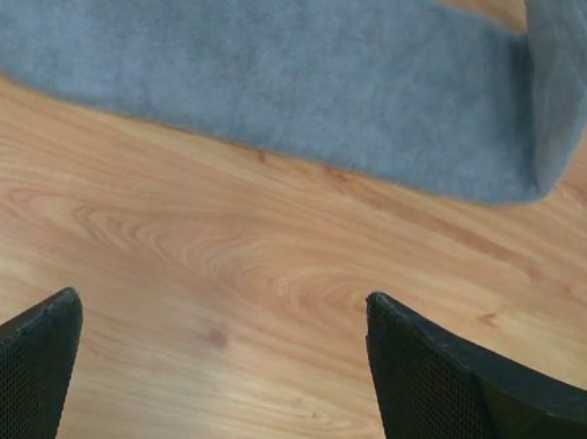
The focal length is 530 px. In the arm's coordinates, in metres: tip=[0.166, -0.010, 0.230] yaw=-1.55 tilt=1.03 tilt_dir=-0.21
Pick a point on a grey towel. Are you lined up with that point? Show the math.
Grey towel: at (186, 18)
Spot straight below the gripper: (108, 301)
Offset right in the picture ≈ 0.046 m
Offset up in the picture ≈ 0.207 m
Picture right, in the arm's axes = (cos(yaw), sin(yaw)) = (cos(-1.55), sin(-1.55)) = (0.021, -1.000)
Picture up, in the arm's axes = (-sin(yaw), cos(yaw)) = (1.000, 0.021)
Move = offset right × picture right + offset up × picture up = 0.046 × (0.021, -1.000) + 0.207 × (1.000, 0.021) = (0.208, -0.042) m
Goal = tip + move = (0.166, -0.010) + (0.208, -0.042) = (0.374, -0.052) m
Distance to move = √(0.208² + (-0.042)²) = 0.212 m
Lined up (within 0.02 m)? 0.212 ≥ 0.02, so no
